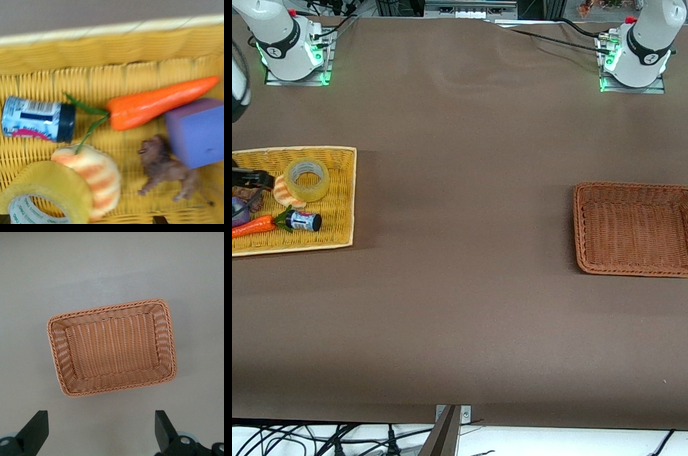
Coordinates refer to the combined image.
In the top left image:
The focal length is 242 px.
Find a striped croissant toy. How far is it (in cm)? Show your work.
Location: (93, 176)
Edge pixels: (73, 146), (113, 208)
Size in the image = sqrt((113 - 73)**2 + (208 - 146)**2) = 74 px
True size ~ 9.8 cm
Depth = focal length * true size / size in the image = 242 * 9.8 / 74 = 32.0 cm
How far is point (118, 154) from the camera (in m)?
0.327
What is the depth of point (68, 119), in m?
0.272
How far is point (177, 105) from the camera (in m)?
0.285
